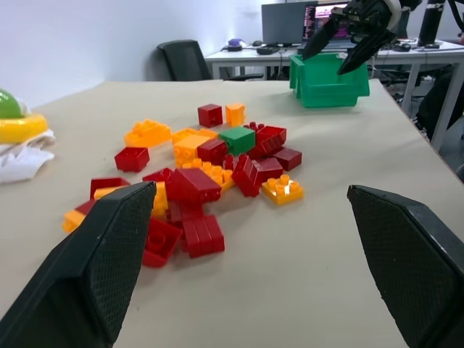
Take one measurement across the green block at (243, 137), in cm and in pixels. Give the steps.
True size ≈ 4.2 cm
Opposite edges: (227, 145), (255, 132)
Apparent size = √((255 − 227)² + (145 − 132)²) = 31 px
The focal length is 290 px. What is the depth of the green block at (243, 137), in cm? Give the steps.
Depth = focal length × true size / apparent size = 290 × 4.2 / 31 = 39.3 cm
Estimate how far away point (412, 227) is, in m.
0.07
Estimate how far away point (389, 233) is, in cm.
7.8
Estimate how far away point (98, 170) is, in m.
0.39
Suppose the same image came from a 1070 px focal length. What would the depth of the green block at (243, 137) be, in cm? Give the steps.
Depth = focal length × true size / apparent size = 1070 × 4.2 / 31 = 145.0 cm
